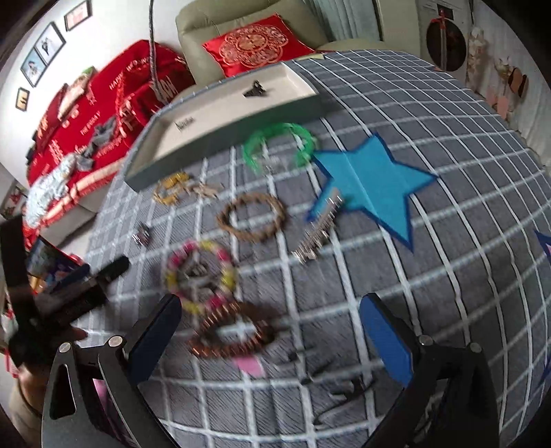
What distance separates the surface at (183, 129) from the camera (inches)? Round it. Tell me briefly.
From where the picture was taken, the surface at (183, 129) is about 13 inches away.
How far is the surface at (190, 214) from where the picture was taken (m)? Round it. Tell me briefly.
From where the picture was taken, the surface at (190, 214) is about 0.21 metres away.
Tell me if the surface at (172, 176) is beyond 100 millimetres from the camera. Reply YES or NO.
YES
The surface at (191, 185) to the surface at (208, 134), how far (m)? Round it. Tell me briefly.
The straight-line distance between the surface at (191, 185) and the surface at (208, 134) is 0.06 metres.
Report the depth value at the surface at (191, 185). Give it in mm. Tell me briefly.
From where the picture was taken, the surface at (191, 185) is about 233 millimetres away.
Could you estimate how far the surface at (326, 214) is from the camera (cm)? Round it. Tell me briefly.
The surface at (326, 214) has a depth from the camera of 15 centimetres.
